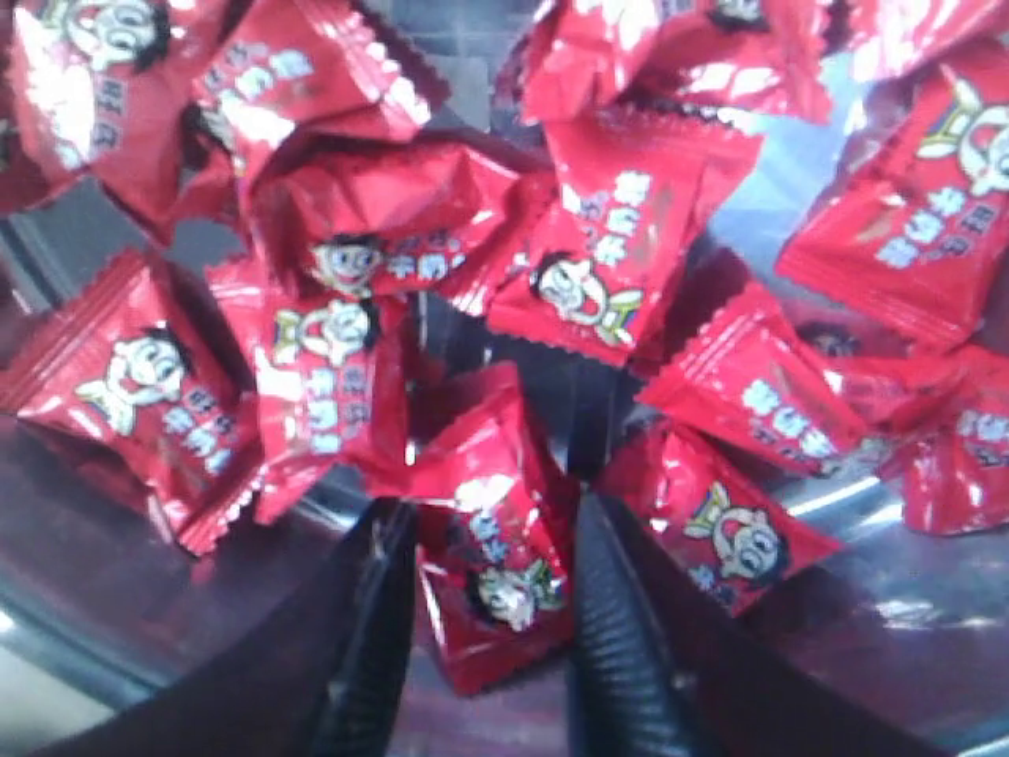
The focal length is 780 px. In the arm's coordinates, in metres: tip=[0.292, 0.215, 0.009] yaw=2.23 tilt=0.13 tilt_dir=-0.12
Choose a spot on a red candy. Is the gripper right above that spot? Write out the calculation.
Red candy: at (722, 529)
Spot straight below the gripper: (498, 551)
Offset right in the picture ≈ 0.034 m
Offset up in the picture ≈ 0.004 m
Picture right, in the arm's axes = (cos(yaw), sin(yaw)) = (cos(2.23), sin(2.23)) = (-0.612, 0.790)
Picture up, in the arm's axes = (-sin(yaw), cos(yaw)) = (-0.790, -0.612)
Move = offset right · picture right + offset up · picture up = 0.034 · (-0.612, 0.790) + 0.004 · (-0.790, -0.612) = (-0.024, 0.024) m
Goal = tip + move = (0.292, 0.215) + (-0.024, 0.024) = (0.268, 0.239) m
Length of the move = √((-0.024)² + 0.024²) = 0.034 m
Lined up (within 0.02 m)? 0.034 ≥ 0.02, so no
